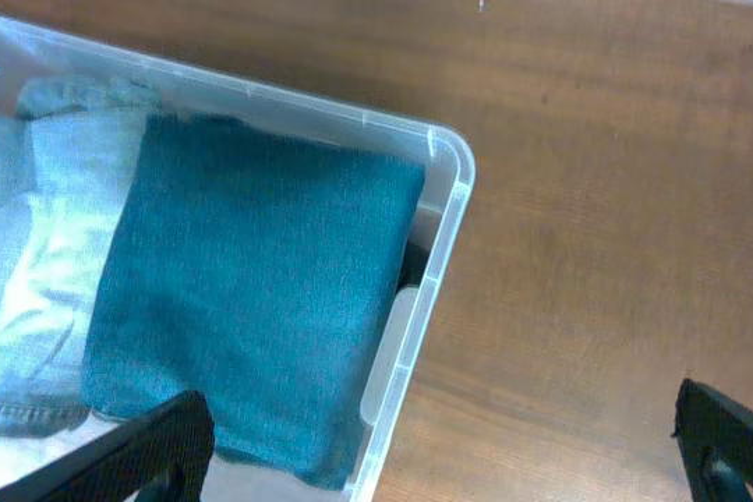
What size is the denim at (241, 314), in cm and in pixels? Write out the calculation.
True size ≈ 18.5 cm
Edges: (216, 422), (283, 139)
Size in the image = √((283 - 216)² + (422 - 139)²) = 291 px
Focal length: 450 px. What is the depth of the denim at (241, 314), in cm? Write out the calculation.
Depth = focal length × true size / size in the image = 450 × 18.5 / 291 = 28.6 cm
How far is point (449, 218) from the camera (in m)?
0.265
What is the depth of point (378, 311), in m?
0.306
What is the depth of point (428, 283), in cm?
25.6
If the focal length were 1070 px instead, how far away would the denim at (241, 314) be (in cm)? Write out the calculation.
Depth = focal length × true size / size in the image = 1070 × 18.5 / 291 = 68.0 cm
